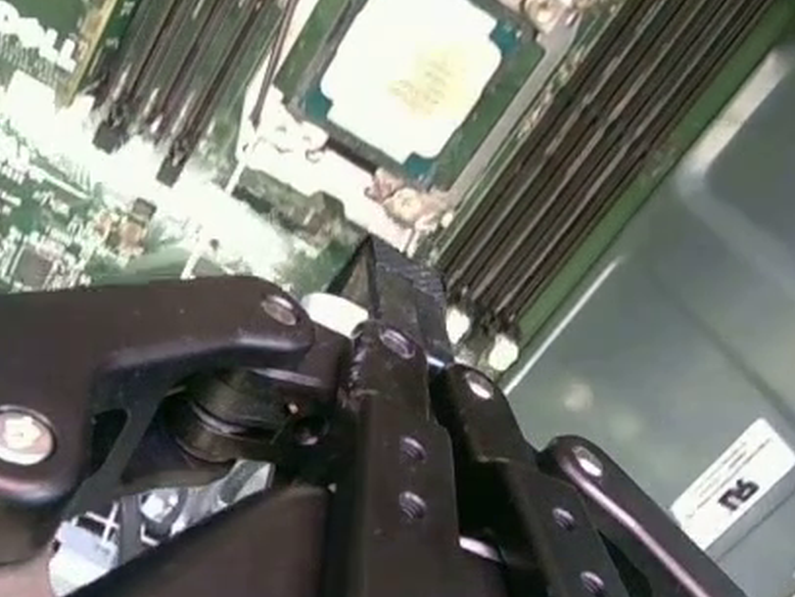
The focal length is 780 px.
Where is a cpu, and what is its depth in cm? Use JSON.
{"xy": [416, 61], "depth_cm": 23.0}
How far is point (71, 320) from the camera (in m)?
0.09
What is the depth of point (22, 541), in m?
0.07
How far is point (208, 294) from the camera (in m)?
0.11
